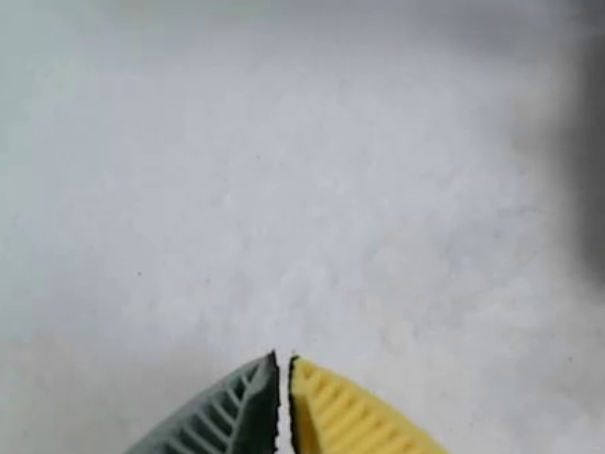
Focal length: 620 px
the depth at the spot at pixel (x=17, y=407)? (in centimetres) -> 19.9
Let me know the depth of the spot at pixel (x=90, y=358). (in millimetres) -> 205
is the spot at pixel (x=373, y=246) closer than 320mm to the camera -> yes
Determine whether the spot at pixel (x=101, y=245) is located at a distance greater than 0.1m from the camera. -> yes
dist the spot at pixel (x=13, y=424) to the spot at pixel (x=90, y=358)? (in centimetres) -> 3.0
